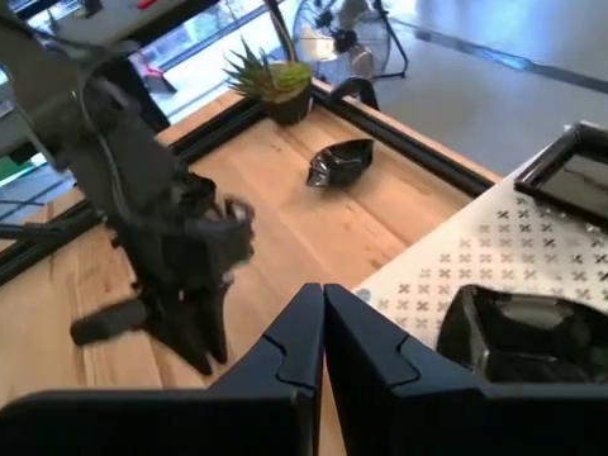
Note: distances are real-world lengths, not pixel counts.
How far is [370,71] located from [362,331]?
226.3 centimetres

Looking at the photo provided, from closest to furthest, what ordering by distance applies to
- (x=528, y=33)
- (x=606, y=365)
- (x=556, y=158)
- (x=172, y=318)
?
(x=606, y=365) < (x=556, y=158) < (x=172, y=318) < (x=528, y=33)

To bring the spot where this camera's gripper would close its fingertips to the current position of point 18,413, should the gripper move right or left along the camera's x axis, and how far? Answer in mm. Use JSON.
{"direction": "left", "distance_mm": 31}

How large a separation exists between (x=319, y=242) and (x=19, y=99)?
1.112 feet

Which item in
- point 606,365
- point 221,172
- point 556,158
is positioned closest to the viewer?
point 606,365

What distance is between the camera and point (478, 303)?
206 millimetres

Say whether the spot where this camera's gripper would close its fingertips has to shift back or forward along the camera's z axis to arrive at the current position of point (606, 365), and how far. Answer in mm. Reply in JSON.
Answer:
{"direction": "forward", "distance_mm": 62}

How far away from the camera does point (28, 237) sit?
67.0 centimetres

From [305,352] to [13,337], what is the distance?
2.238 feet

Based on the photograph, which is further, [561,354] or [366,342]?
[561,354]

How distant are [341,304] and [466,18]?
9.559ft

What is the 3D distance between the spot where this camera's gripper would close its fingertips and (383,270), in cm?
16.1

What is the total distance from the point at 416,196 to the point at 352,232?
0.089 metres

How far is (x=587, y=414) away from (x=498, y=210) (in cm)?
25.0

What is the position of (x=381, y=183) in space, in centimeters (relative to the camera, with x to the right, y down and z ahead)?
(10.1, -5.9, 54.1)

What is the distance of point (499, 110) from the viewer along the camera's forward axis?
6.159 ft

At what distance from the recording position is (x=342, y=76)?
2175 millimetres

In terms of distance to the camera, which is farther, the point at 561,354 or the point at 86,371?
the point at 86,371

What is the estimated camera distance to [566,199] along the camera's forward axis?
23.6 cm

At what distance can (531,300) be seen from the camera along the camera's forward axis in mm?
196

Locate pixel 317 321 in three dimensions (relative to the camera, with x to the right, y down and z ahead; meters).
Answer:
(0.003, 0.018, 0.081)

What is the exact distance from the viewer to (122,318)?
0.292 meters

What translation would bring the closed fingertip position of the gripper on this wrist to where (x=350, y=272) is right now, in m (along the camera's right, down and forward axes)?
(0.045, 0.032, 0.355)

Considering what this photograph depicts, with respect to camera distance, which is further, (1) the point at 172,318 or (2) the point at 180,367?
(2) the point at 180,367

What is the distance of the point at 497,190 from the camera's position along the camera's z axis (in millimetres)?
276

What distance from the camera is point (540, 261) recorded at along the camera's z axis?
0.234m

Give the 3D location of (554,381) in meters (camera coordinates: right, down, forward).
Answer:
(0.103, 0.063, 0.172)
